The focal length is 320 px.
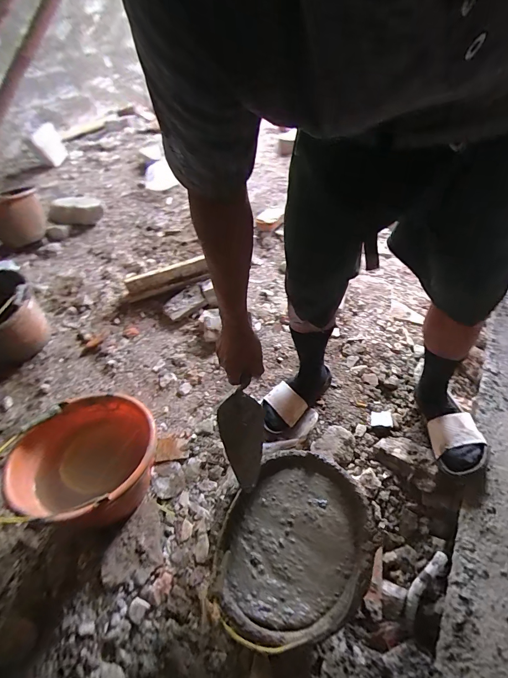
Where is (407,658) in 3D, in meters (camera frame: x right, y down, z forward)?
(0.276, 0.574, 0.581)

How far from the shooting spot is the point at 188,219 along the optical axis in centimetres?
155.5

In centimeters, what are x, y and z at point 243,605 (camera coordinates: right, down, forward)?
(-1.5, 39.8, 48.4)

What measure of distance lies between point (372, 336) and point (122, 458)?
0.819m

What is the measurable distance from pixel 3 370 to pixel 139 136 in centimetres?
201.2

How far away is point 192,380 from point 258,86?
811 millimetres

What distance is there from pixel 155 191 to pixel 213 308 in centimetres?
98.3

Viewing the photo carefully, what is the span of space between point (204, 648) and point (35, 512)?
1.319ft

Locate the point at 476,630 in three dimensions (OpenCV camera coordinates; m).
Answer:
(0.375, 0.489, 0.545)

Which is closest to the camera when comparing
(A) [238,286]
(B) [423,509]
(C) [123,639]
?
(A) [238,286]

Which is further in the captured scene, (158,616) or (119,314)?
(119,314)

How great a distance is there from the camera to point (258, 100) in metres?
0.236

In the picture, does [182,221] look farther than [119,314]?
Yes

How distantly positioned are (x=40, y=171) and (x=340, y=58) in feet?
7.617

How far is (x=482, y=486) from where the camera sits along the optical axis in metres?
0.681

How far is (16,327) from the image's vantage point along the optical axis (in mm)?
918

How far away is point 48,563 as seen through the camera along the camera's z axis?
0.700 metres

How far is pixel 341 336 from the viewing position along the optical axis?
1.061 metres

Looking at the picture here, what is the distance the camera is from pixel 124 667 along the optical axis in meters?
0.589

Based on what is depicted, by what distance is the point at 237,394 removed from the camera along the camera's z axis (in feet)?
1.945

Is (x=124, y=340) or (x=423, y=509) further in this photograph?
(x=124, y=340)

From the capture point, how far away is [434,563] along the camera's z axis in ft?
2.100

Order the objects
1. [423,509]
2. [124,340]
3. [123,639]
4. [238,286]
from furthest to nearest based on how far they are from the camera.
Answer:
1. [124,340]
2. [423,509]
3. [123,639]
4. [238,286]
